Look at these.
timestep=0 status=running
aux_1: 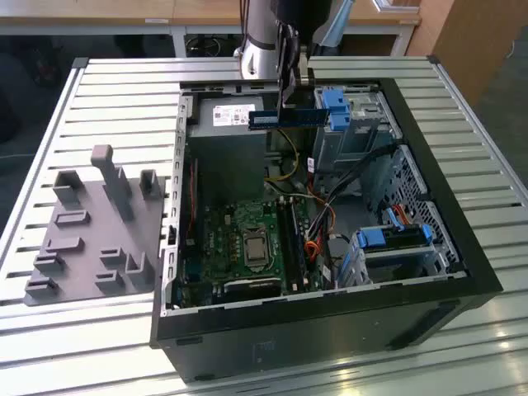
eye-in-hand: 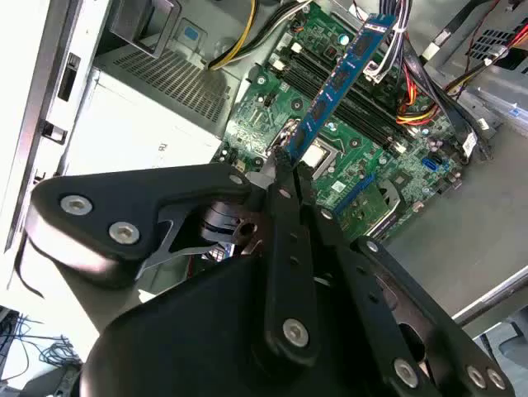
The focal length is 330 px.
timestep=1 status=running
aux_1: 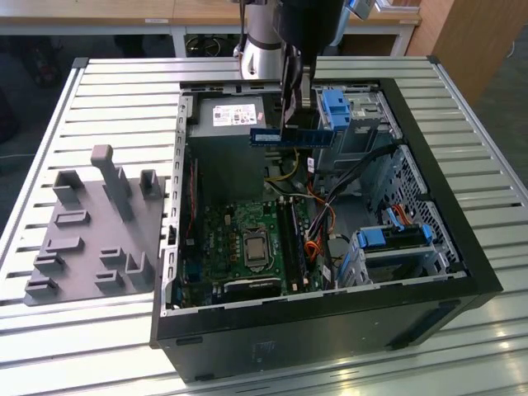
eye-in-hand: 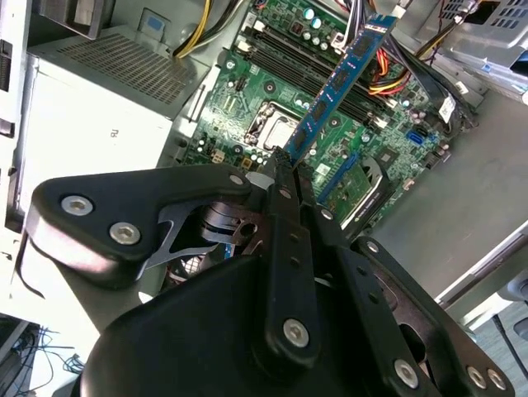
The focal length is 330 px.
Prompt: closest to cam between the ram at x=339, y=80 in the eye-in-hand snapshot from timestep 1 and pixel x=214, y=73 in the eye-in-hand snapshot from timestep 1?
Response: the ram at x=339, y=80 in the eye-in-hand snapshot from timestep 1

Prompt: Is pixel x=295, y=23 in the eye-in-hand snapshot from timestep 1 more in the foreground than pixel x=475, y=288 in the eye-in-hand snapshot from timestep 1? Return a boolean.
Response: false

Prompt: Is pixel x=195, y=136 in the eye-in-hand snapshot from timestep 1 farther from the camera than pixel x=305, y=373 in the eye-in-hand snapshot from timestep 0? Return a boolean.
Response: true

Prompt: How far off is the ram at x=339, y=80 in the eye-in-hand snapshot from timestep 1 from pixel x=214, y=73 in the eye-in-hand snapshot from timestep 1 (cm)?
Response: approximately 19.3 centimetres

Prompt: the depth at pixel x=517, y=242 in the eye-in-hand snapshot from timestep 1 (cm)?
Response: approximately 22.1 centimetres

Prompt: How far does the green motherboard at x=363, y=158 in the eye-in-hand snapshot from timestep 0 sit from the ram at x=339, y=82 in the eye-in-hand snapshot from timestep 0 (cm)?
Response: approximately 21.2 centimetres

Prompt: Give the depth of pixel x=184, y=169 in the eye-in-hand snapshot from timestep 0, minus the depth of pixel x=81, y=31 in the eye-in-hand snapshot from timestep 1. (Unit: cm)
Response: -6.2 centimetres

